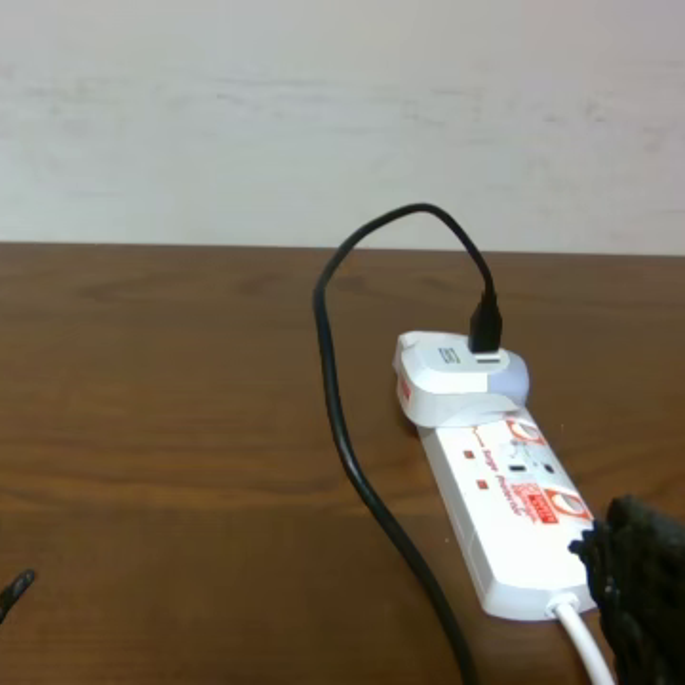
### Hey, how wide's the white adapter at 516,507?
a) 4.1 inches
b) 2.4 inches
b

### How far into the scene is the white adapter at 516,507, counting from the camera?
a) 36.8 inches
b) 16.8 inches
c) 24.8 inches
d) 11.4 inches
d

